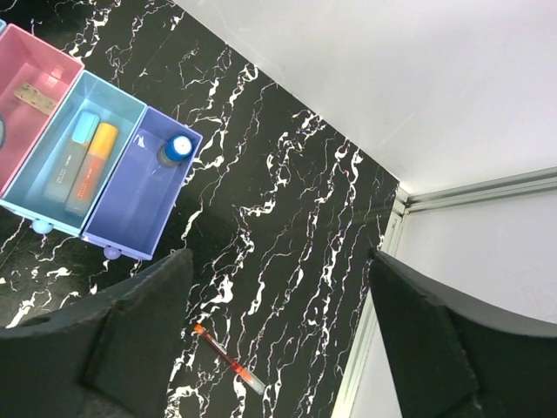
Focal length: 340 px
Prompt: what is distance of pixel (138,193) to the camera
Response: Roughly 45.0 centimeters.

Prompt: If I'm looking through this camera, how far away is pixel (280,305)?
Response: Maybe 53.6 centimeters.

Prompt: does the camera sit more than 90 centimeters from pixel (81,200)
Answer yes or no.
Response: no

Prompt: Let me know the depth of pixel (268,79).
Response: It's about 58.3 centimeters away.

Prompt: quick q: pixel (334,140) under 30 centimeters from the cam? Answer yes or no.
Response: no

